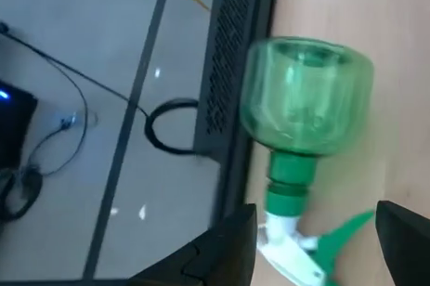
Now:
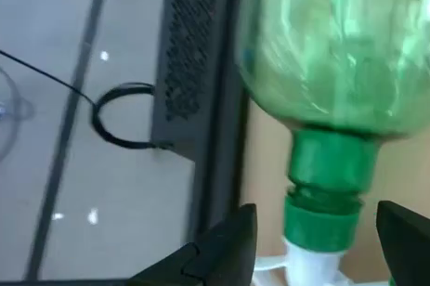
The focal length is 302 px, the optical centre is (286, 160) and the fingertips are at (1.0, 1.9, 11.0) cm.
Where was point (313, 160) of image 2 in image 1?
[282, 168]
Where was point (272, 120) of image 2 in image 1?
[261, 145]
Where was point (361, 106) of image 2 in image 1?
[305, 141]
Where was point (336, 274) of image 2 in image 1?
[294, 231]
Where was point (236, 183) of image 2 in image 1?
[244, 180]
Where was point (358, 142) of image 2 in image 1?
[306, 159]
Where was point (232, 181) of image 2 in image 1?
[241, 178]
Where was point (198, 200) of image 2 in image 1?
[220, 194]
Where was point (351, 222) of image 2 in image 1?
[302, 200]
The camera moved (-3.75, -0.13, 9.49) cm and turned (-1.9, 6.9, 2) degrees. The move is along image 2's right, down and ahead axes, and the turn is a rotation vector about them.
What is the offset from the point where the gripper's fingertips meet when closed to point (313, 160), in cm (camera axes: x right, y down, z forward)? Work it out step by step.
Same point in image 1: (282, 168)
Lens distortion: small
With the camera's turn undone = (282, 168) rotated by (1.9, -6.9, -2) degrees = (246, 159)
Shift in x = 246 - 313 = -67 px
Pixels from centre = 246 - 286 = -40 px
Depth = (focal length * move right - pixels from centre * move ahead) / shift = (302 * (-3.75) - (-40) * 9.49) / (-67) = (-1132.5 - (-379.6)) / (-67) = -752.9 / (-67) = 11.2 cm
Right of the camera = (x - centre x) * depth / focal length = (313 - 286) * 11.2 / 302 = 1.0 cm
Down from the camera = (y - centre y) * depth / focal length = (160 - 160) * 11.2 / 302 = 0.0 cm
Offset = (right, down, depth) - fingertips = (1.0, 0.0, 11.2) - (1.0, 1.9, 11.0) = (0.0, -1.9, 0.2) cm
Between the fingers? maybe
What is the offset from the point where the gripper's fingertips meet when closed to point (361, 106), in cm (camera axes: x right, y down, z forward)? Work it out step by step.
Same point in image 1: (305, 141)
Lens distortion: small
With the camera's turn undone = (305, 141) rotated by (1.9, -6.9, -2) degrees = (268, 131)
Shift in x = 268 - 361 = -93 px
Pixels from centre = 268 - 286 = -18 px
Depth = (focal length * move right - pixels from centre * move ahead) / shift = (302 * (-3.75) - (-18) * 9.49) / (-93) = (-1132.5 - (-170.82)) / (-93) = -961.68 / (-93) = 10.3 cm
Right of the camera = (x - centre x) * depth / focal length = (361 - 286) * 10.3 / 302 = 2.6 cm
Down from the camera = (y - centre y) * depth / focal length = (106 - 160) * 10.3 / 302 = -1.8 cm
Offset = (right, down, depth) - fingertips = (2.6, -1.8, 10.3) - (1.0, 1.9, 11.0) = (1.6, -3.7, -0.7) cm
Between the fingers? no
